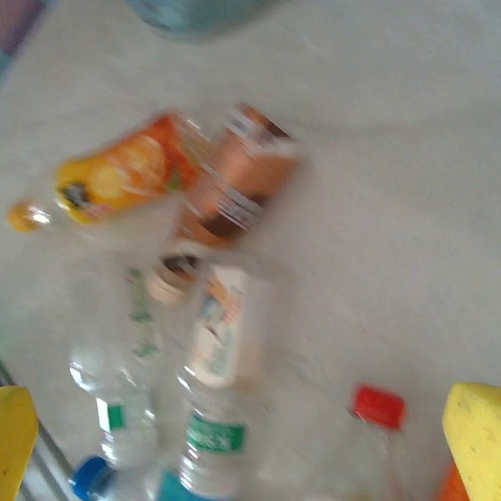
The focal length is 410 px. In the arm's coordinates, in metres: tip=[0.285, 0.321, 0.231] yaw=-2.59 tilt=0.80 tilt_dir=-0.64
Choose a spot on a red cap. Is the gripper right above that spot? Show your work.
Red cap: at (378, 405)
Where the gripper would land: (350, 378)
Gap right in the picture ≈ 0.019 m
Gap up in the picture ≈ -0.014 m
Picture right, in the arm's axes = (cos(yaw), sin(yaw)) = (cos(-2.59), sin(-2.59)) = (-0.852, -0.524)
Picture up, in the arm's axes = (-sin(yaw), cos(yaw)) = (0.524, -0.852)
Move = gap right × picture right + gap up × picture up = 0.019 × (-0.852, -0.524) + (-0.014) × (0.524, -0.852) = (-0.024, 0.002) m
New position = tip + move = (0.285, 0.321) + (-0.024, 0.002) = (0.261, 0.323) m
Length of the move = √((-0.024)² + 0.002²) = 0.024 m
Lined up (within 0.02 m)? 0.024 ≥ 0.02, so no
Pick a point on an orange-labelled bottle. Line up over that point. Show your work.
Orange-labelled bottle: at (106, 184)
Where the gripper would land: (350, 378)
Gap right in the picture ≈ -0.176 m
Gap up in the picture ≈ 0.156 m
Picture right, in the arm's axes = (cos(yaw), sin(yaw)) = (cos(-2.59), sin(-2.59)) = (-0.852, -0.524)
Picture up, in the arm's axes = (-sin(yaw), cos(yaw)) = (0.524, -0.852)
Move = gap right × picture right + gap up × picture up = -0.176 × (-0.852, -0.524) + 0.156 × (0.524, -0.852) = (0.232, -0.041) m
New position = tip + move = (0.285, 0.321) + (0.232, -0.041) = (0.517, 0.280) m
Length of the move = √(0.232² + (-0.041)²) = 0.236 m
Lined up before the move (within 0.02 m)? 0.236 ≥ 0.02, so no
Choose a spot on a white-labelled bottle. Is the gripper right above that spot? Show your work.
White-labelled bottle: at (222, 334)
Where the gripper would land: (350, 378)
Gap right in the picture ≈ -0.071 m
Gap up in the picture ≈ 0.030 m
Picture right, in the arm's axes = (cos(yaw), sin(yaw)) = (cos(-2.59), sin(-2.59)) = (-0.852, -0.524)
Picture up, in the arm's axes = (-sin(yaw), cos(yaw)) = (0.524, -0.852)
Move = gap right × picture right + gap up × picture up = -0.071 × (-0.852, -0.524) + 0.030 × (0.524, -0.852) = (0.076, 0.012) m
New position = tip + move = (0.285, 0.321) + (0.076, 0.012) = (0.361, 0.333) m
Length of the move = √(0.076² + 0.012²) = 0.077 m
Lined up (within 0.02 m)? 0.077 ≥ 0.02, so no
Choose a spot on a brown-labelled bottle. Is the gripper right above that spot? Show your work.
Brown-labelled bottle: at (237, 188)
Where the gripper would land: (350, 378)
Gap right in the picture ≈ -0.060 m
Gap up in the picture ≈ 0.131 m
Picture right, in the arm's axes = (cos(yaw), sin(yaw)) = (cos(-2.59), sin(-2.59)) = (-0.852, -0.524)
Picture up, in the arm's axes = (-sin(yaw), cos(yaw)) = (0.524, -0.852)
Move = gap right × picture right + gap up × picture up = -0.060 × (-0.852, -0.524) + 0.131 × (0.524, -0.852) = (0.120, -0.080) m
New position = tip + move = (0.285, 0.321) + (0.120, -0.080) = (0.405, 0.241) m
Length of the move = √(0.120² + (-0.080)²) = 0.144 m
Lined up (within 0.02 m)? 0.144 ≥ 0.02, so no
